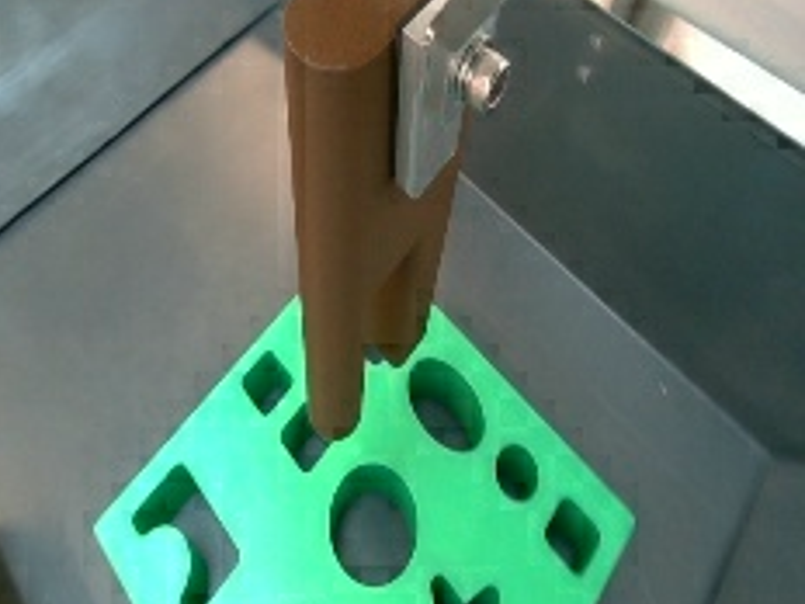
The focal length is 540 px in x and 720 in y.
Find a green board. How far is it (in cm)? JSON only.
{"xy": [501, 518], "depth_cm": 32.0}
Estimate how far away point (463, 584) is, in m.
0.30
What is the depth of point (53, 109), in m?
0.47
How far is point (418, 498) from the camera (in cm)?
32.6
